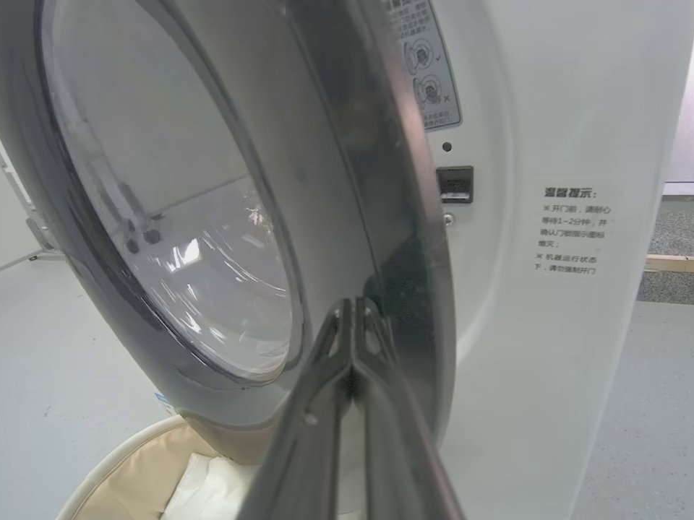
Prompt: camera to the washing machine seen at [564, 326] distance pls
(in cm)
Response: Its depth is about 19.5cm.

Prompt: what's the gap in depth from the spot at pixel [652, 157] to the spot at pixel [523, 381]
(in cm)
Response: Around 8.3cm deeper.

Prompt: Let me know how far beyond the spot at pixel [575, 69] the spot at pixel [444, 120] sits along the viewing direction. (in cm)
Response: The spot at pixel [444, 120] is 4.9cm farther back.

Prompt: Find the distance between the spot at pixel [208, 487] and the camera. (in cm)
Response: Depth: 45.6cm.

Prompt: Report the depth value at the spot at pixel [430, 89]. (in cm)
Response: 18.4cm.

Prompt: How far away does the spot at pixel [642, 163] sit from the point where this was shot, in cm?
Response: 14.5cm or so.

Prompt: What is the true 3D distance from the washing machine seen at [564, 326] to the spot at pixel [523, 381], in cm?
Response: About 5.2cm apart.

